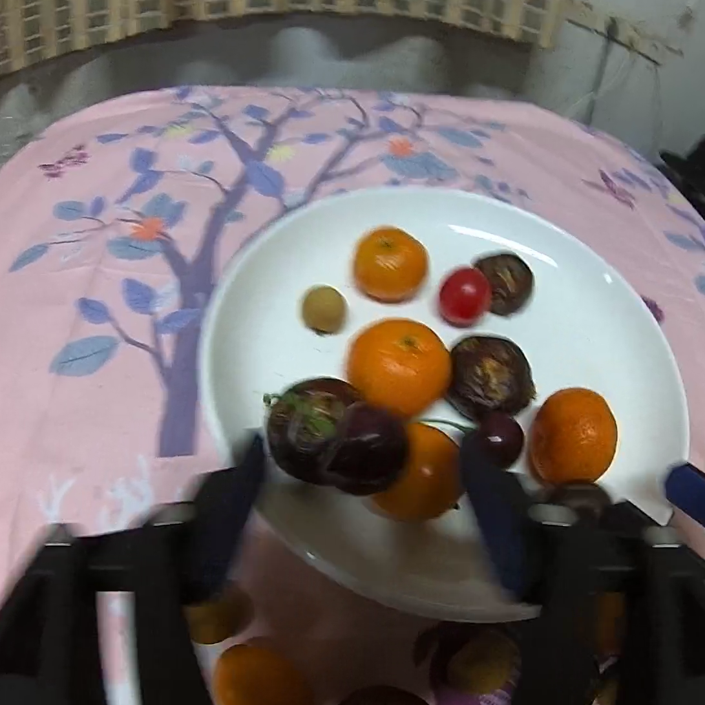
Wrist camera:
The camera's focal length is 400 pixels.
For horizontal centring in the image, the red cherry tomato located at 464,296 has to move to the left.
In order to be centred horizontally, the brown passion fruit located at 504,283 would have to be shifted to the left.
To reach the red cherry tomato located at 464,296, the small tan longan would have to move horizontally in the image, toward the right.
